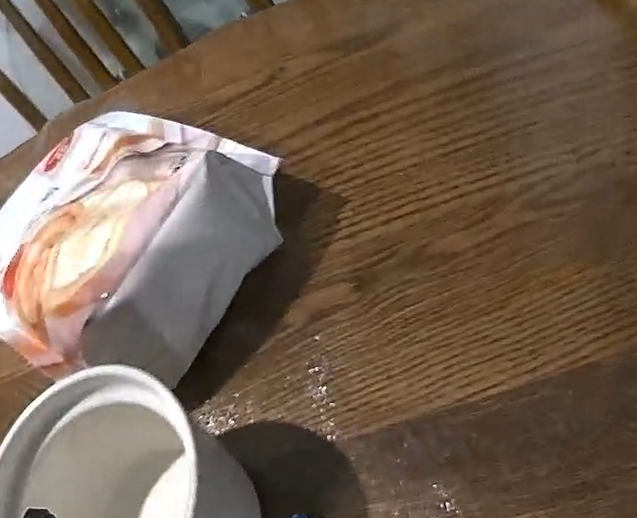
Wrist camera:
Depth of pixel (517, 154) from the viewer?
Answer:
The camera is 23.9 centimeters from pixel (517, 154).
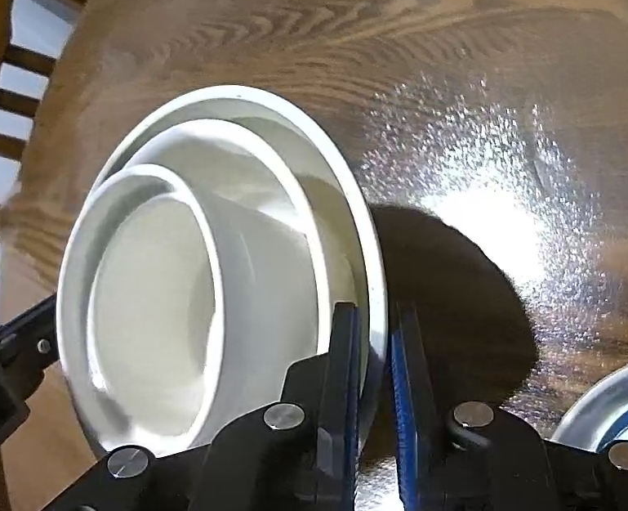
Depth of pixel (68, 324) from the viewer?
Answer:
The camera is 16.2 centimeters from pixel (68, 324).
